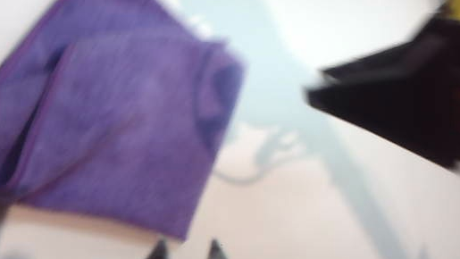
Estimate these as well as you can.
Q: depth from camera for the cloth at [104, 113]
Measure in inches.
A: Roughly 9.6 inches
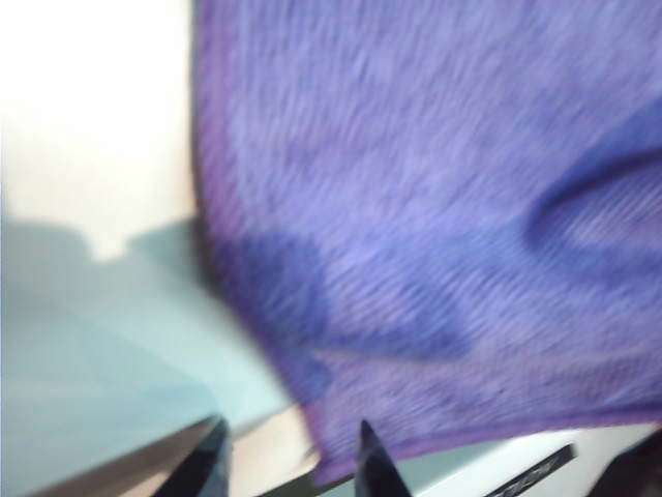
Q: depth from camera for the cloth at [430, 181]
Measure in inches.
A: Roughly 3.9 inches
